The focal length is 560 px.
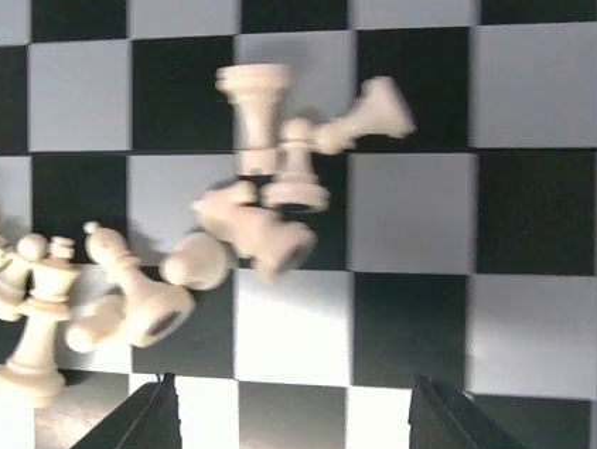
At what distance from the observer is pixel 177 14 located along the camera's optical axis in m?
0.153

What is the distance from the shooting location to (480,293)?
0.147 metres

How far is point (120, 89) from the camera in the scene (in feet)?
0.512

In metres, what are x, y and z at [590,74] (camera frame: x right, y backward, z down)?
(0.074, -0.141, -0.038)

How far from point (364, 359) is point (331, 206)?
0.042 metres

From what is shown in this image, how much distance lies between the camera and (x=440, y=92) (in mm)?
146

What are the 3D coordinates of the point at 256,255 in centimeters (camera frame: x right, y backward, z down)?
(-1.1, -14.0, 0.8)

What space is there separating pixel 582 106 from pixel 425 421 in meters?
0.098

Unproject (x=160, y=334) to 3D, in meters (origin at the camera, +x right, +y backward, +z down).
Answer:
(-0.038, -0.150, 0.030)

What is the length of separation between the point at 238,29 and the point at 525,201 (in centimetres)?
8.9

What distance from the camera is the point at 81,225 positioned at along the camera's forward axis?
6.28 inches

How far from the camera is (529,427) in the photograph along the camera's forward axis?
14.7 centimetres

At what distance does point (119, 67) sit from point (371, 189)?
79 millimetres

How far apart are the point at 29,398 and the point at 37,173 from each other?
0.209 feet

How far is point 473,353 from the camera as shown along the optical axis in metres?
0.148

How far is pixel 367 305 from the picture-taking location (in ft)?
0.493

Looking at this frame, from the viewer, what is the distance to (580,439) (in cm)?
14.5

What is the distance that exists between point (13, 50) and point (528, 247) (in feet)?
0.511
